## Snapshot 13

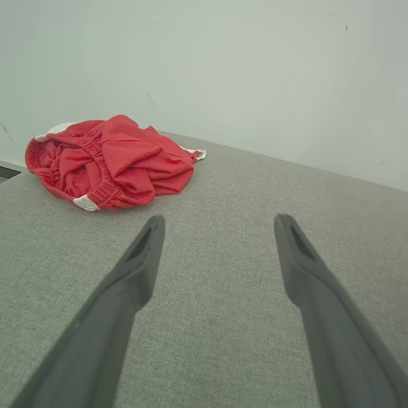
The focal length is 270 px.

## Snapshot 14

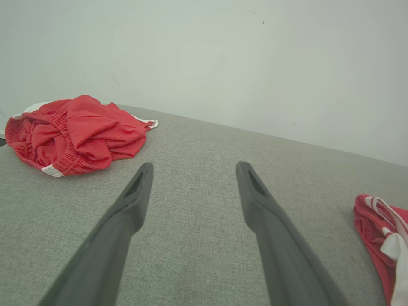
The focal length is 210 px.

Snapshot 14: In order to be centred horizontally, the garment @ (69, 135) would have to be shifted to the right.
